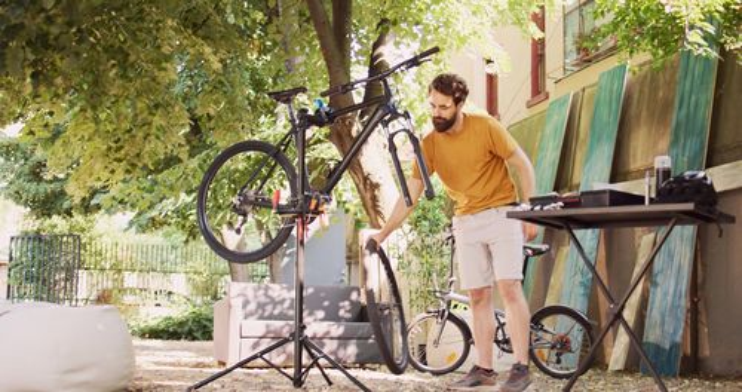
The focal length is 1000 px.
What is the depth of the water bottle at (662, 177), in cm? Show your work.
Opposite edges: (658, 155), (659, 195)
Real span ≈ 17.1 cm
Span in pixels = sqrt((659 - 658)^2 + (195 - 155)^2) = 40 px
Distance = focal length * real span / span in pixels = 1000 * 17.1 / 40 = 427.5 cm
